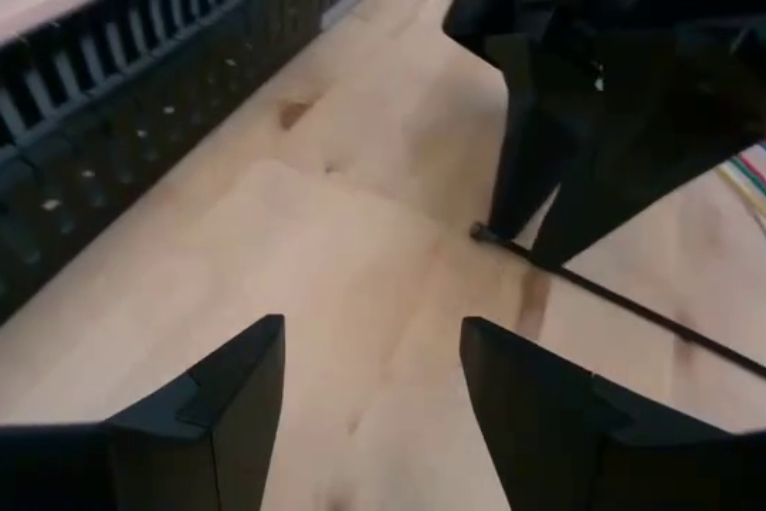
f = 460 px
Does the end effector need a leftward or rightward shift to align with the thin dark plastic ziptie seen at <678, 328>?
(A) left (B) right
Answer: B
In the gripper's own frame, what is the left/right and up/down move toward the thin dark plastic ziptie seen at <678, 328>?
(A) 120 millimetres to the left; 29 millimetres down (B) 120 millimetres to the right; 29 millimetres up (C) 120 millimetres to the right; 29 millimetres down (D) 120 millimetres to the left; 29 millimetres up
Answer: C
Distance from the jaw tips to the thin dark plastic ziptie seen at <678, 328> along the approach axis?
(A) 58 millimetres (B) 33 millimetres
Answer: A
